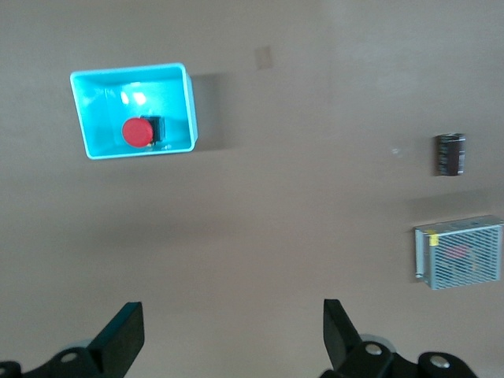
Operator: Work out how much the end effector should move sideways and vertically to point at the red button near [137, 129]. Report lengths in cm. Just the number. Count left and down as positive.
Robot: [13.8, -12.2]
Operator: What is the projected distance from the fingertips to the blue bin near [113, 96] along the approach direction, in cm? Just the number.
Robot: 30.3
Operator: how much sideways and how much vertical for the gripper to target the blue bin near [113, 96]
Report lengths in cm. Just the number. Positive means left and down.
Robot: [20.0, -17.9]
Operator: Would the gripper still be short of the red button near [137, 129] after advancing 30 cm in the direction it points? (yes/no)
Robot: no
